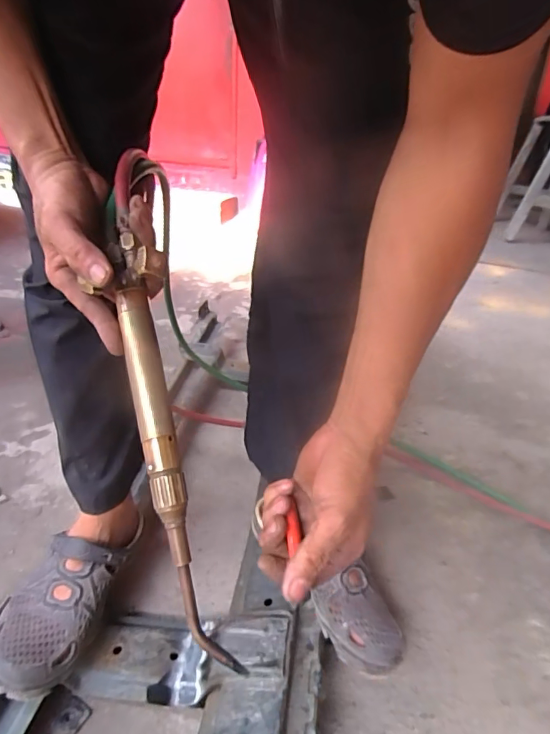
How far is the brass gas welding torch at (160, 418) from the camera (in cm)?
35.1
